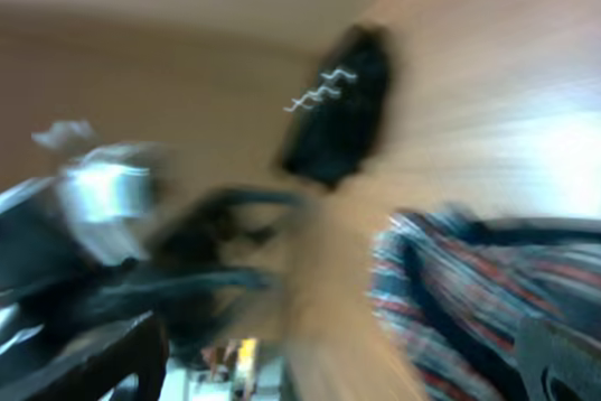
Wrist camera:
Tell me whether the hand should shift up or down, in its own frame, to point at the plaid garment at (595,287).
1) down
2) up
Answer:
1)
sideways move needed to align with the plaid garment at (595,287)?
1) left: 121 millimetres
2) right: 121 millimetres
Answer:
2)
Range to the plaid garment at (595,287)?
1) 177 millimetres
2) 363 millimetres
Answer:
1)
